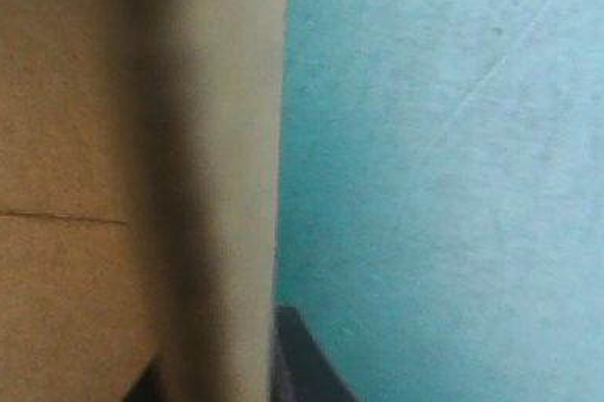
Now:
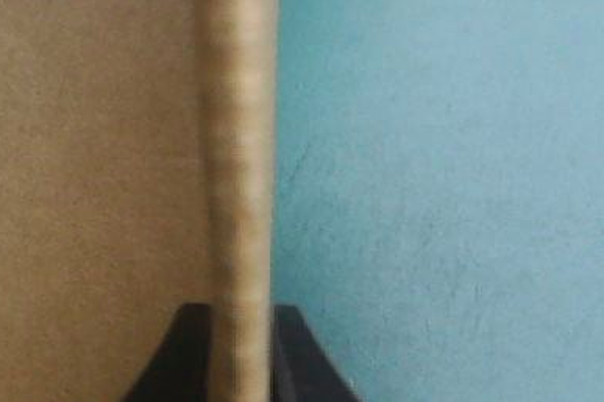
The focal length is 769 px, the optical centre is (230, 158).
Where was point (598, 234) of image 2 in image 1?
out of view
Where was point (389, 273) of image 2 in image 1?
[414, 120]
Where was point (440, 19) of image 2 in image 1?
out of view
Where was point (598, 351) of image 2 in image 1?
out of view
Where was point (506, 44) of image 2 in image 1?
out of view
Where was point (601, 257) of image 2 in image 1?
out of view
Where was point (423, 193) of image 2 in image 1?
out of view
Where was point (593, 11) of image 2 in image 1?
out of view
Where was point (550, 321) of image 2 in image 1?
out of view
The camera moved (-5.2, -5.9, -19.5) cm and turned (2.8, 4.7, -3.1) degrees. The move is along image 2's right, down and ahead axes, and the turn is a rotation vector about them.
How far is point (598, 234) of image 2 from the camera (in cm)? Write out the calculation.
Match in image 1: out of view, so can't triangulate
Estimated depth ≈ 40.3 cm
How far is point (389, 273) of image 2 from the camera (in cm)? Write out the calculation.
Match in image 1: (414, 120)
Lens distortion: small
Without the rotation = (414, 120) rotated by (-2.8, -4.7, 3.1) degrees = (349, 166)
Disparity in y = 166 - 273 = -107 px
Pixels from centre = 166 - 158 = 8 px
Depth = (focal length * move down - pixels from centre * move ahead) / disparity = (769 * (-5.9) - 8 * (-19.5)) / (-107) = (-4537.1 - (-156)) / (-107) = -4381.1 / (-107) = 40.9 cm
